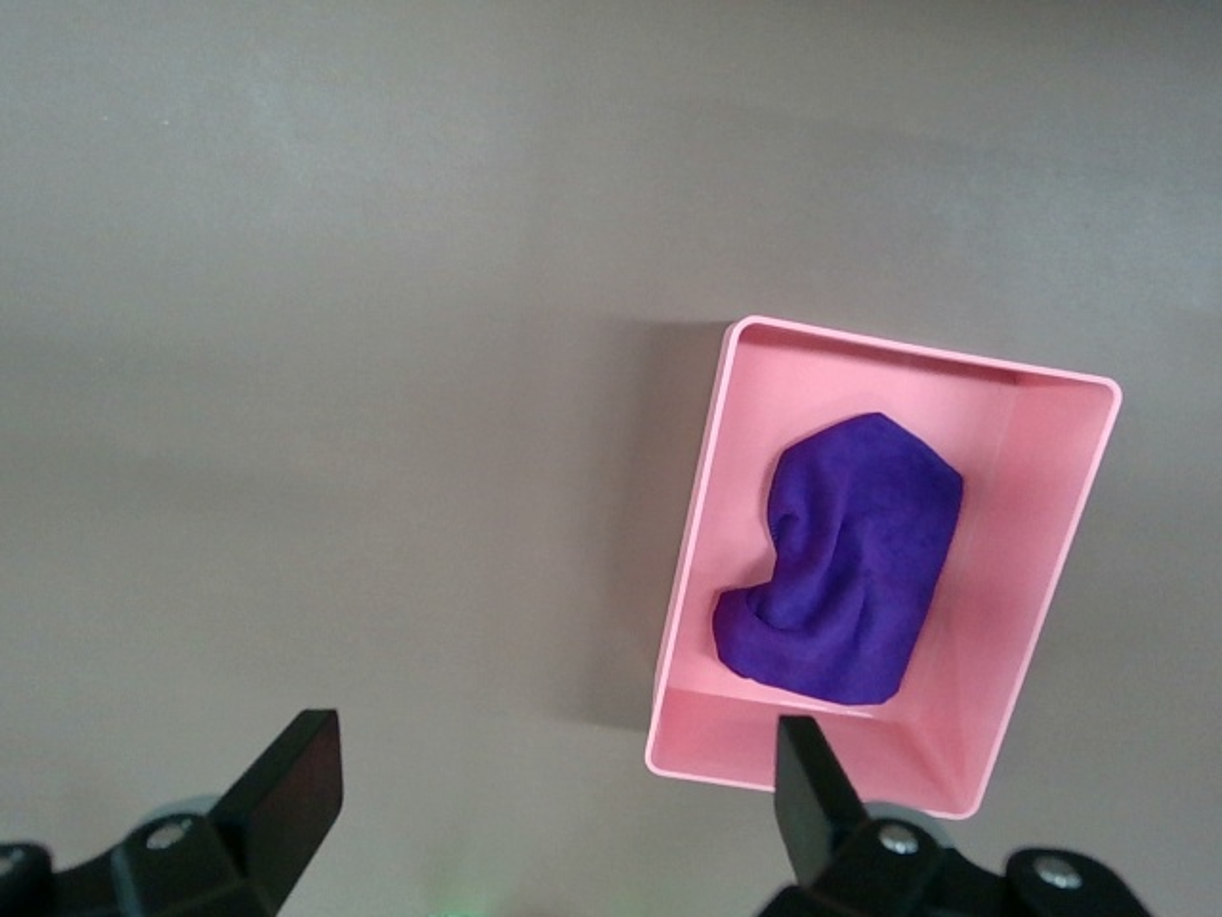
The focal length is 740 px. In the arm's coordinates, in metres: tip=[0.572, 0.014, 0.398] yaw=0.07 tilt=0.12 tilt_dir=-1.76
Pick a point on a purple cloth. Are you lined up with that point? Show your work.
Purple cloth: pixel (863, 501)
Going straight down, the gripper lands at: (611, 419)
Error right in the image ~ 0.190 m
Error up in the image ~ -0.063 m
Image right, in the arm's axes = (cos(yaw), sin(yaw)) = (cos(0.07), sin(0.07)) = (0.998, 0.070)
Image up, in the arm's axes = (-sin(yaw), cos(yaw)) = (-0.070, 0.998)
Move = error right * image right + error up * image up = 0.190 * (0.998, 0.070) + (-0.063) * (-0.070, 0.998) = (0.194, -0.050) m
New position = tip + move = (0.572, 0.014) + (0.194, -0.050) = (0.766, -0.036) m
Length of the move = sqrt(0.194**2 + (-0.050)**2) = 0.200 m
Lined up (within 0.02 m)? 0.200 >= 0.02, so no
